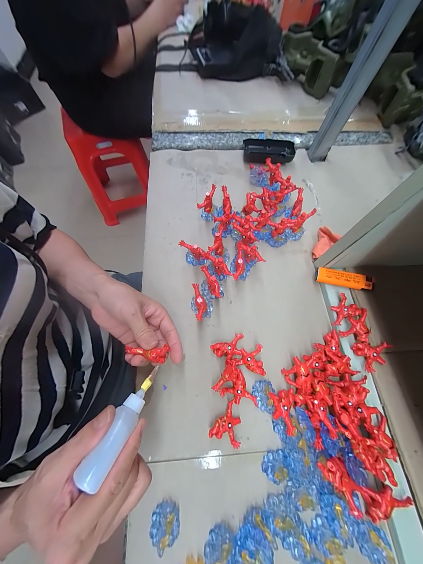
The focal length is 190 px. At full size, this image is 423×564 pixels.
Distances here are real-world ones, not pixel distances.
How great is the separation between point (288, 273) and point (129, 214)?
1137mm

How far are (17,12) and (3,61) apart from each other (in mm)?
1558

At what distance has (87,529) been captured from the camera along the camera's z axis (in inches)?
5.20

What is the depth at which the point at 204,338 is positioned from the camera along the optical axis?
0.941ft

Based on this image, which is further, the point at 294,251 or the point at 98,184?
the point at 98,184

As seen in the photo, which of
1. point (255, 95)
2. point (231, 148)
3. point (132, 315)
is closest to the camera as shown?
point (132, 315)

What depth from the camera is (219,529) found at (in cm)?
21.1

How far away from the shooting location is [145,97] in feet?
2.039

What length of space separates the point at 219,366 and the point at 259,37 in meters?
0.751

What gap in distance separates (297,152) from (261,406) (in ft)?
1.660

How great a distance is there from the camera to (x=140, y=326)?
0.226 m

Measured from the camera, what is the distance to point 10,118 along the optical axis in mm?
1526

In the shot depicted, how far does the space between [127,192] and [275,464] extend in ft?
5.171

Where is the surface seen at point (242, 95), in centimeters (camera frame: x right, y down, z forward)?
(8.0, -47.8, 49.4)

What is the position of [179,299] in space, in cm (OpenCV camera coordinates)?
(-5.1, 2.8, 30.5)

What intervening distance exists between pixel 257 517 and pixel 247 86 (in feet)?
2.746

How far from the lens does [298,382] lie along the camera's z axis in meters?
0.250

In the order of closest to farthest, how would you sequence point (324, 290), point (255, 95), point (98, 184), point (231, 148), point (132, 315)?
1. point (132, 315)
2. point (324, 290)
3. point (231, 148)
4. point (255, 95)
5. point (98, 184)

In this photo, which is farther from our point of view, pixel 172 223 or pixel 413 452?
pixel 172 223

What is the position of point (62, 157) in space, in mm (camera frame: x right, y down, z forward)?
(-1353, -1136, 1756)

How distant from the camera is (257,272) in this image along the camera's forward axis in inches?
12.99

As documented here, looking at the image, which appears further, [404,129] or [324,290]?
[404,129]

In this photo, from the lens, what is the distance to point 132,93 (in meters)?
0.628
